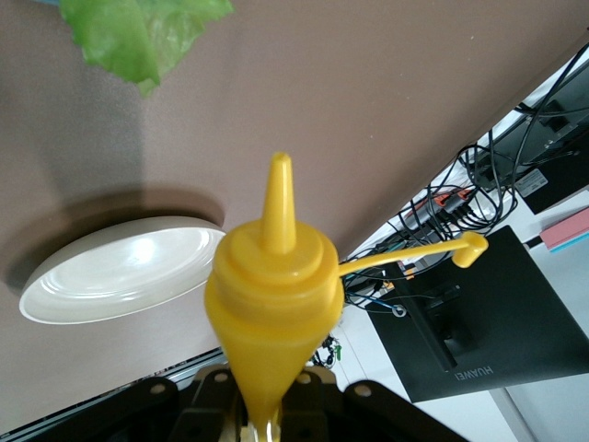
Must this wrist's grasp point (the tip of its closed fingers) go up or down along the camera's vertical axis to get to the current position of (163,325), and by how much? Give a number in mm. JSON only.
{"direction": "down", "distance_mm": 128}

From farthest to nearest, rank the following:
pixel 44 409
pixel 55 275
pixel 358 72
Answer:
pixel 44 409 > pixel 55 275 > pixel 358 72

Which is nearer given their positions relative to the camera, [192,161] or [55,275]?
[192,161]

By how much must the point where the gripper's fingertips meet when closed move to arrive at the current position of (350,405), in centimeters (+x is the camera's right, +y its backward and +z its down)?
(2.7, 5.7, -0.5)

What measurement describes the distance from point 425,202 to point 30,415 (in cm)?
100.9

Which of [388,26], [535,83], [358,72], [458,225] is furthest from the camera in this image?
[458,225]

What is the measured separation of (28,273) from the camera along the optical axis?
30.5cm

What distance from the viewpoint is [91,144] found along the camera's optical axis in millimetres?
218

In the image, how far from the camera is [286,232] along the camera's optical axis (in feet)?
0.336

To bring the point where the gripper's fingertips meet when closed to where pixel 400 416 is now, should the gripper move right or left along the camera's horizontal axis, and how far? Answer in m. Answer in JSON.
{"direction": "right", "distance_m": 0.039}

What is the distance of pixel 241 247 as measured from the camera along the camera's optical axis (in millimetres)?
104

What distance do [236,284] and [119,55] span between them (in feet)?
0.367

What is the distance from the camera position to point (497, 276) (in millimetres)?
780

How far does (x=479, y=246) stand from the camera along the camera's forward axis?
18.0 centimetres

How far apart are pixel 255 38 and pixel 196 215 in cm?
19.3

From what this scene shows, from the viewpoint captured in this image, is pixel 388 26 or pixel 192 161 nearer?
pixel 388 26

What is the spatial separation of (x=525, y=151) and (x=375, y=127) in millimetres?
321

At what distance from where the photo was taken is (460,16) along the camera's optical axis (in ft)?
0.870

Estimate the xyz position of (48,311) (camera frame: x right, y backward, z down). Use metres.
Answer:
(-0.243, -0.345, 0.087)

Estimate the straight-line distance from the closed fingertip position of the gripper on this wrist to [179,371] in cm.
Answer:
110.4

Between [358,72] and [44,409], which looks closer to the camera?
[358,72]

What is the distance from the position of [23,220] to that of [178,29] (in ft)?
0.625

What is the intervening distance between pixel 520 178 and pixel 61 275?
67.9 centimetres

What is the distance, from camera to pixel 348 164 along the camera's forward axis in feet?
1.322

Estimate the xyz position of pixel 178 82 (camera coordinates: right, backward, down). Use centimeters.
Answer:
(-6.9, -20.7, -8.2)

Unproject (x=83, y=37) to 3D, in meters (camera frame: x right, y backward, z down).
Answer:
(-0.082, -0.136, -0.071)

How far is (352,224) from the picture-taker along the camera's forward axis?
24.26 inches
